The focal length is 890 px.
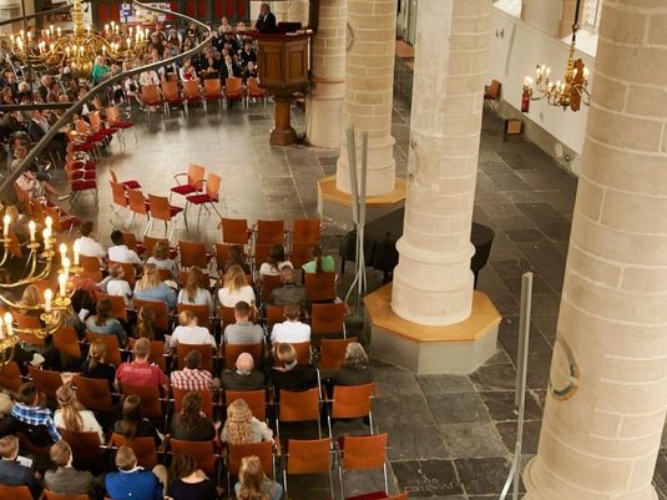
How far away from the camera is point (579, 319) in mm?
5512

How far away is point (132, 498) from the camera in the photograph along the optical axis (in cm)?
660

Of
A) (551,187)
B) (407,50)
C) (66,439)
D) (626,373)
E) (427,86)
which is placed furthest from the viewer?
(407,50)

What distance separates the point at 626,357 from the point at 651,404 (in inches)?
15.7

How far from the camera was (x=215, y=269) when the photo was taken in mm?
11908

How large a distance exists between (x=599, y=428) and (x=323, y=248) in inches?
291

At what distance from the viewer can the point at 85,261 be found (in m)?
10.5

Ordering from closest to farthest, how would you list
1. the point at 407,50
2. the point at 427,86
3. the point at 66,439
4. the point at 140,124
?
the point at 66,439 < the point at 427,86 < the point at 140,124 < the point at 407,50

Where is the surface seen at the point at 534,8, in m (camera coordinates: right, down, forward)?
(3.65, -4.46, 16.95)

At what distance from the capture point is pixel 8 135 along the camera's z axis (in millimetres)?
16120

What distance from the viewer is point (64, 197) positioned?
14.4 m

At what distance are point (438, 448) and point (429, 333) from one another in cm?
154

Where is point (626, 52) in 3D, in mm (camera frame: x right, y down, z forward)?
(1493, -1017, 4810)

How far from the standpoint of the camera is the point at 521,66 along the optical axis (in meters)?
17.8

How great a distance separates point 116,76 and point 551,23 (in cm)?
1202

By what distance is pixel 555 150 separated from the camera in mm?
16608

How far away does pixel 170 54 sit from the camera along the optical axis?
21.1m

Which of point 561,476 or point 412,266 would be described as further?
point 412,266

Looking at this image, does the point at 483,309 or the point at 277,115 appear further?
the point at 277,115

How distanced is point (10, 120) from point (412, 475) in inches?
449

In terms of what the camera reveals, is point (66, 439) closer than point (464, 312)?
Yes

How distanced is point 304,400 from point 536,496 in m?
2.50

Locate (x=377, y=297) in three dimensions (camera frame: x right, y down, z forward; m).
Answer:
(0.49, 0.55, 10.40)
